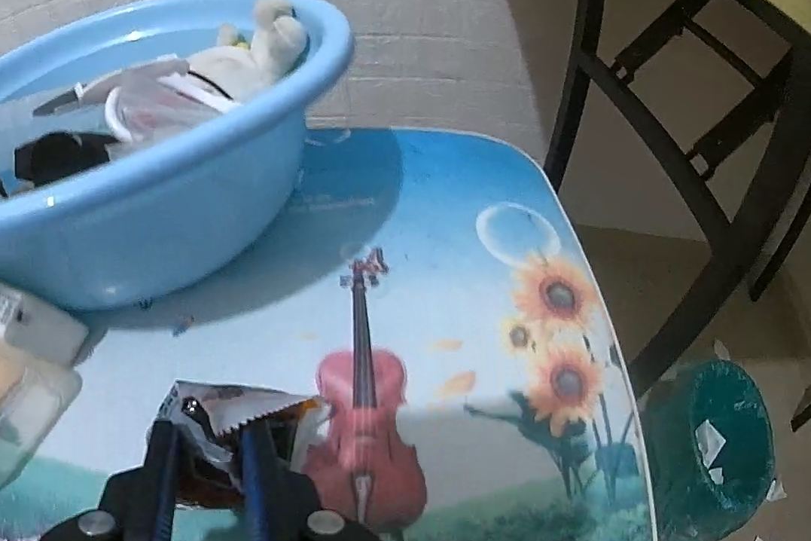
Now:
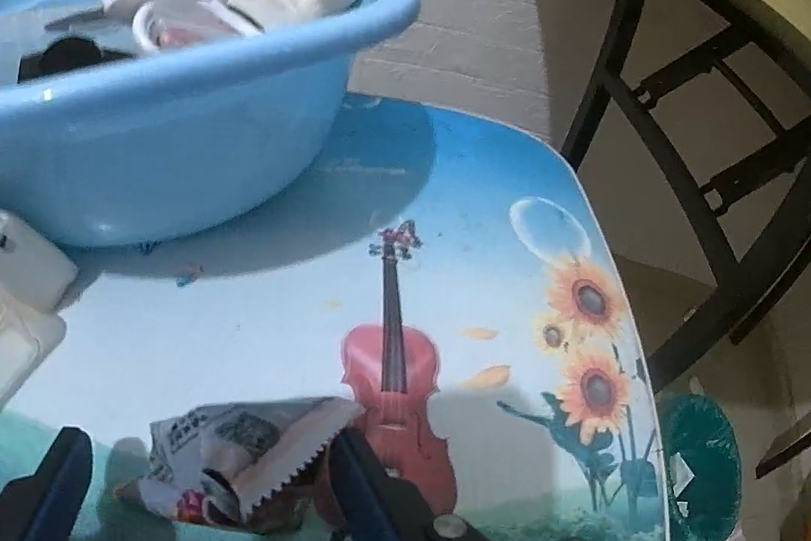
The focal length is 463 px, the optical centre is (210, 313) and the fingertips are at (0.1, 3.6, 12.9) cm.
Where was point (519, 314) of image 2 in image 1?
[486, 321]
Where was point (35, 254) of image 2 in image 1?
[49, 322]
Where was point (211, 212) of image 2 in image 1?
[197, 266]
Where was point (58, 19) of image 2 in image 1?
[44, 103]
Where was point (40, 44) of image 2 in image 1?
[30, 134]
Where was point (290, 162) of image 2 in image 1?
[263, 210]
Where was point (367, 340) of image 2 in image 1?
[339, 364]
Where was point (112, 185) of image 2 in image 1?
[110, 257]
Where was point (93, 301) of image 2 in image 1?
[103, 356]
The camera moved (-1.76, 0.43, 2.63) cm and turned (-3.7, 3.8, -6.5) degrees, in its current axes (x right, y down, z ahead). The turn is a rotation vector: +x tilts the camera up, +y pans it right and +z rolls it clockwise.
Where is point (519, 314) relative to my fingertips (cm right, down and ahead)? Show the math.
Match in image 1: (486, 321)
Lens distortion: too large to triangulate
Estimated depth ≈ 15.5 cm
Right of the camera ≈ 12.3 cm
Down from the camera ≈ 0.1 cm
From the fingertips = (right, down, depth) − fingertips = (12.3, 0.1, 15.5) − (0.1, 3.6, 12.9) = (12.2, -3.5, 2.6) cm
Between the fingers? no
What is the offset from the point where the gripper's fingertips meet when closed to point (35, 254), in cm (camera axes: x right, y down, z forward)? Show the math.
Match in image 1: (49, 322)
Lens distortion: small
Without the rotation = (49, 322) rotated by (3.7, -3.8, 6.5) degrees = (15, 271)
Disparity in x = 15 − 35 = -20 px
Pixels from centre = 15 − 210 = -195 px
Depth = (focal length × move right − pixels from centre × move ahead) ÷ disparity = (463 × (-1.76) − (-195) × 2.63) ÷ (-20) = (-814.88 − (-512.85)) ÷ (-20) = -302.03 ÷ (-20) = 15.1 cm
Right of the camera ≈ -6.0 cm
Down from the camera ≈ -2.0 cm
From the fingertips = (right, down, depth) − fingertips = (-6.0, -2.0, 15.1) − (0.1, 3.6, 12.9) = (-6.1, -5.6, 2.2) cm
Between the fingers? no
